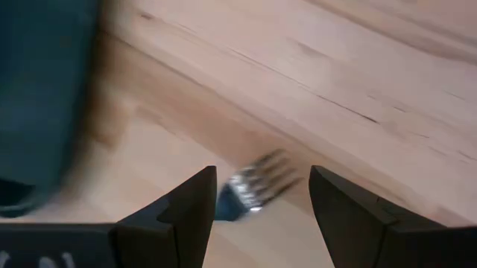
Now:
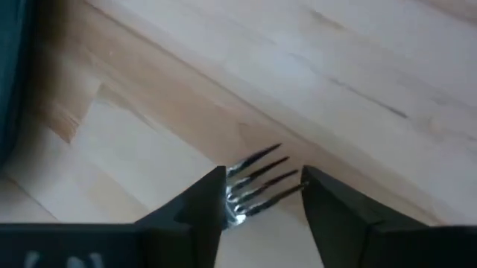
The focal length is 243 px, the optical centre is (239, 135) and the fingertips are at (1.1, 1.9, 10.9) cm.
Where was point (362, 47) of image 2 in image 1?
[340, 70]
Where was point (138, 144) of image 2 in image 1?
[168, 152]
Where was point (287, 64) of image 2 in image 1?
[284, 85]
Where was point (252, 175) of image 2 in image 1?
[261, 173]
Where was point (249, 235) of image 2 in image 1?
[258, 224]
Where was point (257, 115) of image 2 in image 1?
[263, 126]
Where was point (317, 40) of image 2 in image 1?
[305, 66]
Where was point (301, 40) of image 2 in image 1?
[293, 66]
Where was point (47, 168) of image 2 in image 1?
[95, 173]
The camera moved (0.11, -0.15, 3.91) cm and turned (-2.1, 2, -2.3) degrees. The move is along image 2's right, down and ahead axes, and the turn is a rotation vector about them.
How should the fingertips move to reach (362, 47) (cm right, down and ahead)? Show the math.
Same point in image 1: (340, 70)
Lens distortion: small
With the camera's turn undone = (340, 70) rotated by (2.1, -2, 2.3) degrees = (334, 65)
Disparity in x = 334 - 362 = -28 px
Pixels from centre = 334 - 239 = 95 px
Depth = (focal length * move right - pixels from centre * move ahead) / disparity = (243 * 0.11 - 95 * 3.91) / (-28) = (26.73 - 371.45) / (-28) = -344.72 / (-28) = 12.3 cm
Right of the camera = (x - centre x) * depth / focal length = (362 - 239) * 12.3 / 243 = 6.2 cm
Down from the camera = (y - centre y) * depth / focal length = (47 - 135) * 12.3 / 243 = -4.5 cm
Offset = (right, down, depth) - fingertips = (6.2, -4.5, 12.3) - (1.1, 1.9, 10.9) = (5.1, -6.4, 1.4) cm
Would the fingertips close on that exact spot? no
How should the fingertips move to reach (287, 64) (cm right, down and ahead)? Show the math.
Same point in image 1: (284, 85)
Lens distortion: small
With the camera's turn undone = (284, 85) rotated by (2.1, -2, 2.3) degrees = (278, 78)
Disparity in y = 78 - 64 = 14 px
Pixels from centre = 78 - 135 = -57 px
Depth = (focal length * move down - pixels from centre * move ahead) / disparity = (243 * (-0.15) - (-57) * 3.91) / 14 = (-36.45 - (-222.87)) / 14 = 186.42 / 14 = 13.3 cm
Right of the camera = (x - centre x) * depth / focal length = (287 - 239) * 13.3 / 243 = 2.6 cm
Down from the camera = (y - centre y) * depth / focal length = (64 - 135) * 13.3 / 243 = -3.9 cm
Offset = (right, down, depth) - fingertips = (2.6, -3.9, 13.3) - (1.1, 1.9, 10.9) = (1.5, -5.8, 2.4) cm
Would the fingertips close on that exact spot? no
